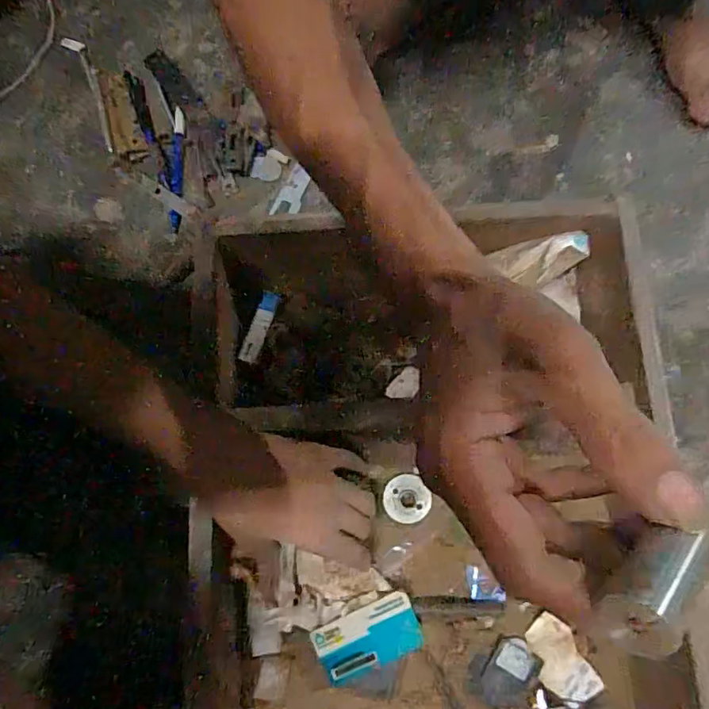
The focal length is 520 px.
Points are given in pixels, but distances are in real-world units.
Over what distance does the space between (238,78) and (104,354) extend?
1.077 ft

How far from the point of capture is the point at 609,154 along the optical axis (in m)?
0.55

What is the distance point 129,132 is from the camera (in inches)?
21.98

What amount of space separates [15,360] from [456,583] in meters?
0.43

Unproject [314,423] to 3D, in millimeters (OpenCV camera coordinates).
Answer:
(-37, 64, 485)

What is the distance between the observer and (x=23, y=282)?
49.2 cm

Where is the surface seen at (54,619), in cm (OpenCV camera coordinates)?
(-24.0, 21.3, 41.5)

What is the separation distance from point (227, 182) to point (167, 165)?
2.78 inches

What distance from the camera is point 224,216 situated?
544 mm

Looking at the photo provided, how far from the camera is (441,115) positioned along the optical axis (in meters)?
0.55

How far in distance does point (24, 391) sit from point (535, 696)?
0.50m

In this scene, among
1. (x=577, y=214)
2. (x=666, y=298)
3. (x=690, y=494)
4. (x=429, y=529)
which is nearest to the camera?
(x=690, y=494)

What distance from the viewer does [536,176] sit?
21.98 inches

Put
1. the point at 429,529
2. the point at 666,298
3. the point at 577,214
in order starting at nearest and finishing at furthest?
the point at 577,214 < the point at 429,529 < the point at 666,298

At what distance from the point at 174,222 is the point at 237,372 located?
186mm

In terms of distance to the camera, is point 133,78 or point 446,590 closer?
point 446,590

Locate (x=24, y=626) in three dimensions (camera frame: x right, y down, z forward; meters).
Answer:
(-0.260, 0.214, 0.407)

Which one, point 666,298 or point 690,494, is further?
point 666,298

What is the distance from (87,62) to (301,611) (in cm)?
60.9

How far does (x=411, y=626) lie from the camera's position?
0.43 m

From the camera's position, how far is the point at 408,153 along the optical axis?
0.57m

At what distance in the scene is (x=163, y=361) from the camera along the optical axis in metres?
0.47

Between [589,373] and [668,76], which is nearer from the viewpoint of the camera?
[589,373]
